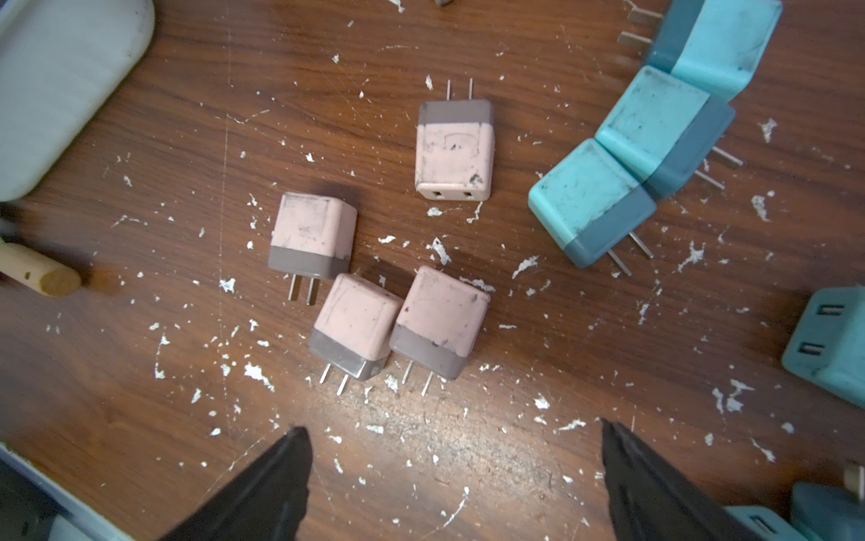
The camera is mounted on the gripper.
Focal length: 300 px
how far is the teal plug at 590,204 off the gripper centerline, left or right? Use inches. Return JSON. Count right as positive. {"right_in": 2.7}
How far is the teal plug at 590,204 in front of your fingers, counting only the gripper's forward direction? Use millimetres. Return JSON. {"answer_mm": 80}
